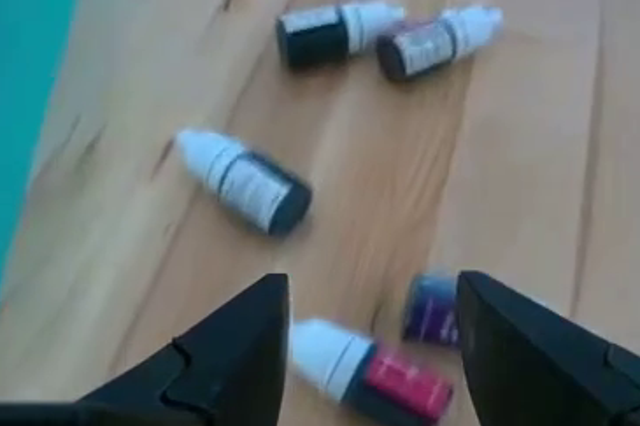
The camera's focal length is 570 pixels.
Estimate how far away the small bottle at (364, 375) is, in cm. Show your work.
Real size ≈ 1.6 cm
Edge pixels: (348, 404), (381, 347)
Size in pixels = √((381 − 348)² + (404 − 347)²) = 66 px
Depth = focal length × real size / size in pixels = 570 × 1.6 / 66 = 13.8 cm
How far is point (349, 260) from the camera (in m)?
0.174
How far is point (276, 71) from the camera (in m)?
0.214
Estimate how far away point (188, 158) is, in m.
0.181
